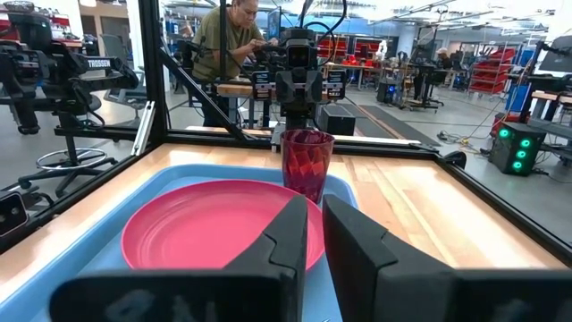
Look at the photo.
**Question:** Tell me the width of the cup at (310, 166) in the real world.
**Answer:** 0.074 metres.

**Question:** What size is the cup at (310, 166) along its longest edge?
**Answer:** 0.107 metres.

